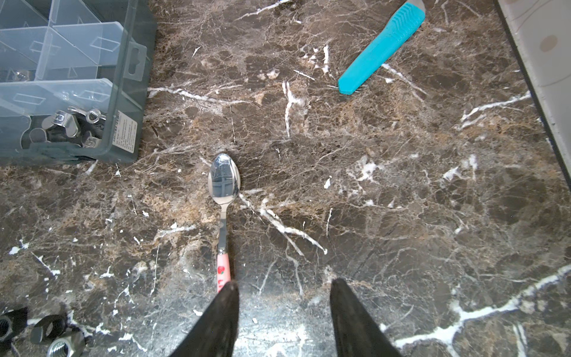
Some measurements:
- Which sits closer to the camera, the surface at (451, 271) or the surface at (372, 53), in this frame? Tell me briefly.
- That would be the surface at (451, 271).
- How far is the surface at (425, 239) from where the picture was taken? Round it. Tell me briefly.
- 0.21 meters, roughly.
- What's the depth of the spoon at (224, 179) in this frame? Round it. Tell me briefly.
- Roughly 0.21 meters.
- Do you think the surface at (503, 106) or the surface at (511, 247) is closer to the camera? Tell me briefly.
- That would be the surface at (511, 247).
- what is distance of the surface at (133, 321) to the camera
Round it. Tell me briefly.
- Close to 0.20 meters.
- How much distance lies between the spoon at (224, 179) and the surface at (425, 239), point to point? Round it. Tell me briefly.
- They're about 0.22 meters apart.
- what depth is the surface at (466, 189) at
Round it. Tell me briefly.
- 0.22 meters from the camera.
